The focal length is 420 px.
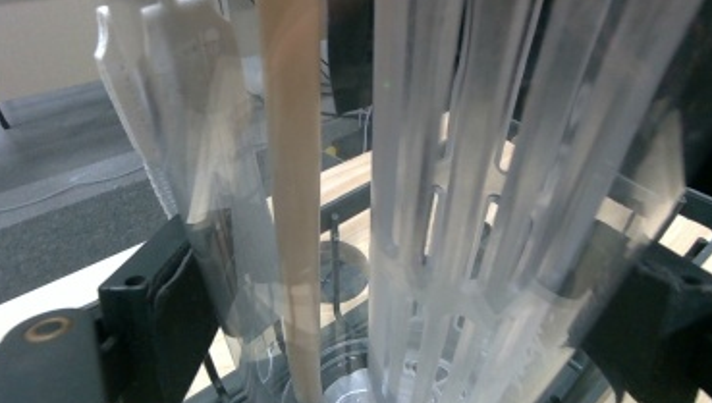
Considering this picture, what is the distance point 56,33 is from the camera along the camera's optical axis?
1098 mm

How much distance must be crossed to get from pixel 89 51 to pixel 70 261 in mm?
589

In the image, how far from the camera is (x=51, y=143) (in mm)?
1536

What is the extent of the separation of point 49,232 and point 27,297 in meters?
1.192

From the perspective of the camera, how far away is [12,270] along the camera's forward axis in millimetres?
1091

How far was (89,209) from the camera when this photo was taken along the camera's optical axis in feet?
4.201

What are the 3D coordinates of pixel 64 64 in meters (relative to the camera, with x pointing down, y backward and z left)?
(-0.383, -1.148, 0.813)

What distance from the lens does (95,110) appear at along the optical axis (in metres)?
1.727

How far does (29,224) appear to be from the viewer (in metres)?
1.219

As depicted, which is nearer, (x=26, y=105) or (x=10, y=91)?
(x=10, y=91)

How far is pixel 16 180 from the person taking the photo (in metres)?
1.370

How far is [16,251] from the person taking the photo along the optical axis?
1143 mm

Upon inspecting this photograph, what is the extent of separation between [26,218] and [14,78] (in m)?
0.412

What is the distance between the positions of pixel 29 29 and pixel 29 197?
20.95 inches

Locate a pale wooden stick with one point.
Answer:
(294, 184)

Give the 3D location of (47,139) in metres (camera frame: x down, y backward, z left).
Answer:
(-0.233, -1.557, 1.166)

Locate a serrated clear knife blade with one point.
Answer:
[170, 108]
